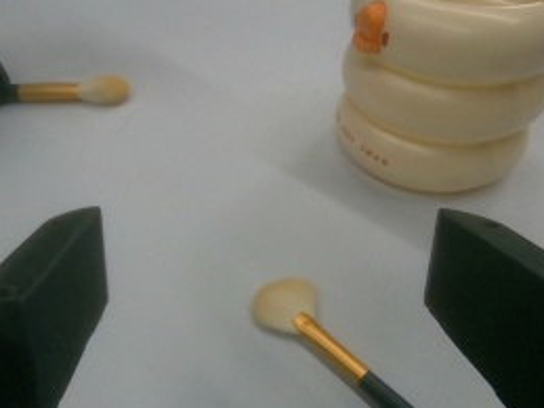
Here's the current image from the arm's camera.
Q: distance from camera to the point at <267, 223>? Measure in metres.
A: 0.243 m
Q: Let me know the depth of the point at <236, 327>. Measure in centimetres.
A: 20.0 cm
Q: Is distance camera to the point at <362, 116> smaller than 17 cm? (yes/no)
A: no
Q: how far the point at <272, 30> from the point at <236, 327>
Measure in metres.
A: 0.295 m
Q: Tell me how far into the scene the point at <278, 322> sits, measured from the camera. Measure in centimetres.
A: 19.7 cm
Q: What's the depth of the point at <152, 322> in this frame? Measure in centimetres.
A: 20.0 cm
